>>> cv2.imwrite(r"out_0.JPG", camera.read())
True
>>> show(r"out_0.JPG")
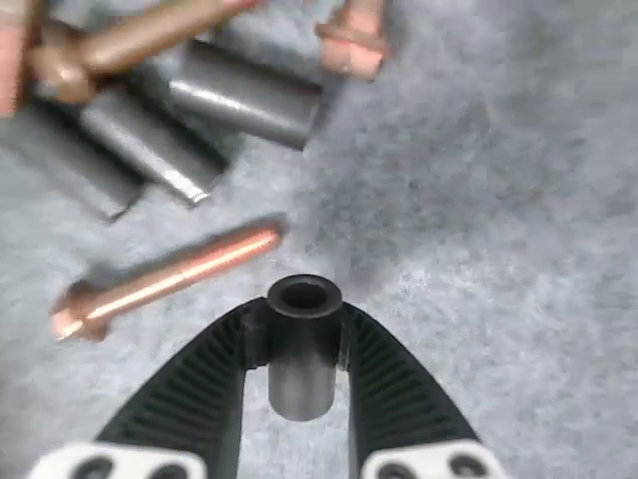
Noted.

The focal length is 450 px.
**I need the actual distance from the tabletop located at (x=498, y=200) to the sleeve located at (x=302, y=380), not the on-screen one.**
around 3.1in

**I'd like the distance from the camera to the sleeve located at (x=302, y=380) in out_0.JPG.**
around 4.7in

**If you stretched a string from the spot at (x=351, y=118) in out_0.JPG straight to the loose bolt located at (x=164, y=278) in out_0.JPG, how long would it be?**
around 2.9in

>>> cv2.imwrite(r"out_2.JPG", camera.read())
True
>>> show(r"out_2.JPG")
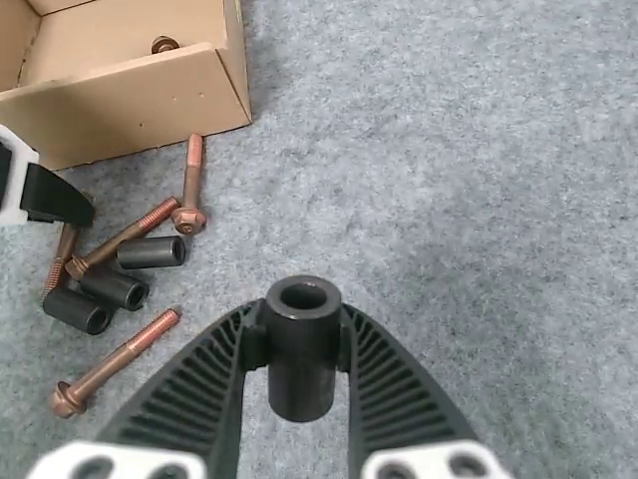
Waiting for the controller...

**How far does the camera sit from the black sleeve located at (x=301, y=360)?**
around 4.5in

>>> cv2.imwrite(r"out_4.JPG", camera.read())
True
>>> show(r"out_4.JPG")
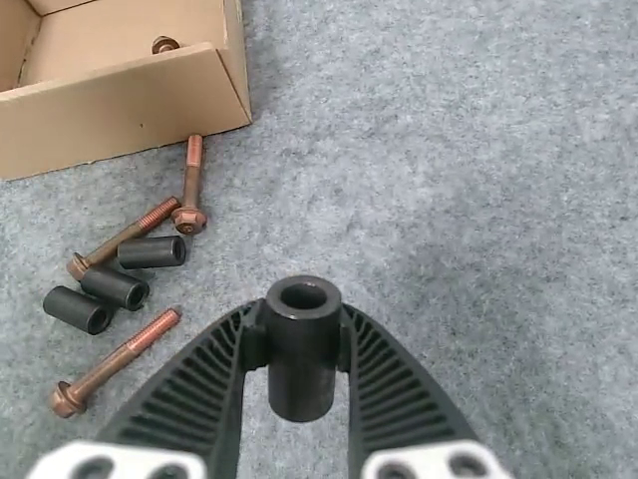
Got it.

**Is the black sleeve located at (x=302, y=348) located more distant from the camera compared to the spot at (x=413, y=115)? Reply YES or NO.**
NO

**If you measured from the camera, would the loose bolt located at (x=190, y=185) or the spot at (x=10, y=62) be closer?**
the loose bolt located at (x=190, y=185)

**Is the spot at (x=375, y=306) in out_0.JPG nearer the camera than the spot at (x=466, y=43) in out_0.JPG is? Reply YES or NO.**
NO

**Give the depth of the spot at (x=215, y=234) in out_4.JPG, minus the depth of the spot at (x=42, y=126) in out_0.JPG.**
6.4in

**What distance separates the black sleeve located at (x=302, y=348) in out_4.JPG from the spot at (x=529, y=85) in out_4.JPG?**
around 10.1in

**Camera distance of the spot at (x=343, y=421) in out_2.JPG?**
around 8.7in

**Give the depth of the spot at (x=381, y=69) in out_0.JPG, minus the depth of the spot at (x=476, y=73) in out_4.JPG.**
-7.1in

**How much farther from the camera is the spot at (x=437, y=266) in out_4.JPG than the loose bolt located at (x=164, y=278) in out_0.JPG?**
4.2in

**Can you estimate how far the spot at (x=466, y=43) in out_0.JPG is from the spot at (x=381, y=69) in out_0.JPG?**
around 0.9in

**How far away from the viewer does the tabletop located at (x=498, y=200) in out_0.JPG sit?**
around 5.4in

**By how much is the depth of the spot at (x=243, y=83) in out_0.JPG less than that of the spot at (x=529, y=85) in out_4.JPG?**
7.1in

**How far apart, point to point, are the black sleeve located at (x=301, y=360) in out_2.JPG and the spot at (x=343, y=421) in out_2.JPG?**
around 4.7in

